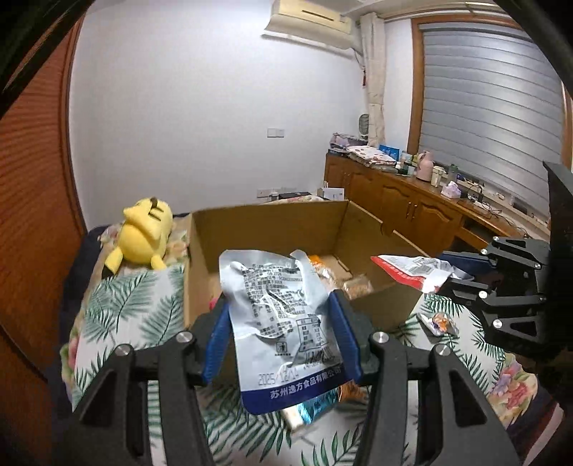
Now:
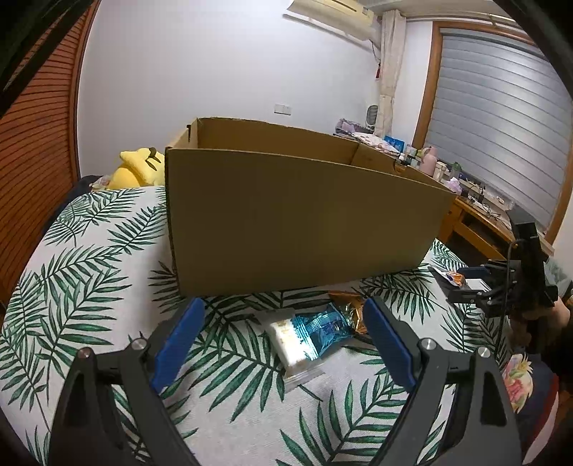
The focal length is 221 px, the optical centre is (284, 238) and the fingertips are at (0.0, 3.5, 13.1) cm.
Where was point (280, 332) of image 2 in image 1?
[288, 412]
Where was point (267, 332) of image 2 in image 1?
[279, 410]
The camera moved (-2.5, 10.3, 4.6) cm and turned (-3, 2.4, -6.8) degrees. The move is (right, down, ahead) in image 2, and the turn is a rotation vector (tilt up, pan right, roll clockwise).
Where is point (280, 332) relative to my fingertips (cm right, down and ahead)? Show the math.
Same point in image 1: (288, 412)
Lens distortion: too large to triangulate
Depth by eye ≈ 14.7 cm
Right of the camera ≈ -0.3 cm
Down from the camera ≈ 6.7 cm
From the fingertips = (right, down, depth) - fingertips = (-0.3, 6.7, 14.7) - (0.0, 3.5, 13.1) = (-0.3, 3.2, 1.6) cm
Between the fingers? no
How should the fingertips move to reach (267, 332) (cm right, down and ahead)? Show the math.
Same point in image 1: (279, 410)
Lens distortion: too large to triangulate
Depth by eye ≈ 15.8 cm
Right of the camera ≈ -1.3 cm
Down from the camera ≈ 7.3 cm
From the fingertips = (right, down, depth) - fingertips = (-1.3, 7.3, 15.8) - (0.0, 3.5, 13.1) = (-1.3, 3.8, 2.7) cm
Between the fingers? no
